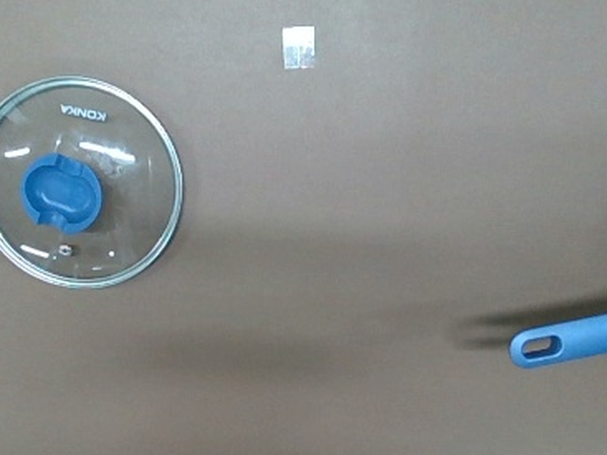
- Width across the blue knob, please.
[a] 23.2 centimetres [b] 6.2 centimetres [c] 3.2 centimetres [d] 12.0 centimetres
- [b]
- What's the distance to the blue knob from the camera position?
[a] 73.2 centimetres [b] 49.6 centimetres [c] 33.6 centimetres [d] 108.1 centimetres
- [b]
